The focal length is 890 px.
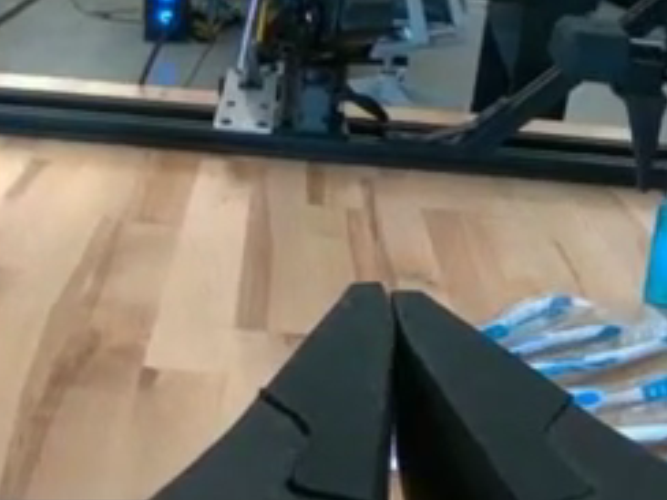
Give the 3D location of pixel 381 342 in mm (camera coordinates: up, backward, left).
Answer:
(-9, -88, -5)

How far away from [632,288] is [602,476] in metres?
0.581

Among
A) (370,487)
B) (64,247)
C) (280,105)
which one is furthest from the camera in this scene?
(280,105)

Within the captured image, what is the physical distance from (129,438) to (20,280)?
16.2cm

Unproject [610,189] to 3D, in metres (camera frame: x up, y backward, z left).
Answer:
(0.053, -0.772, -0.240)

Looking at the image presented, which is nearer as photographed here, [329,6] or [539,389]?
[539,389]

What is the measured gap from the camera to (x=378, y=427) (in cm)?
7.1

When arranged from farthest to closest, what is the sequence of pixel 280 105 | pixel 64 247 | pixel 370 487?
pixel 280 105 → pixel 64 247 → pixel 370 487

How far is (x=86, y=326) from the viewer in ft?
1.596

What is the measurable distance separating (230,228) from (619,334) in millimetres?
263

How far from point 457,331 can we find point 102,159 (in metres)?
0.643

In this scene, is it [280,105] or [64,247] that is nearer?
[64,247]

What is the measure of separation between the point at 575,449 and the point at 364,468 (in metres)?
0.016

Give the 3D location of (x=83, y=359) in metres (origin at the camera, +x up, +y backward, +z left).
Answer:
(-0.056, -0.460, 0.129)

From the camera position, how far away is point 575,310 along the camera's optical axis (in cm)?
57.0

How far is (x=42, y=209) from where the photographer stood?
1.996ft

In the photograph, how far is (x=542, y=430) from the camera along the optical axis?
7.0 cm

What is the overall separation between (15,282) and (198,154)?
0.244m

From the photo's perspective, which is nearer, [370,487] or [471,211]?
[370,487]

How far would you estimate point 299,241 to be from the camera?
0.614m

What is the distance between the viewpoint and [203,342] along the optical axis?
0.486 m

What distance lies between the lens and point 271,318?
0.520 meters

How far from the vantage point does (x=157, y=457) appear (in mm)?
400
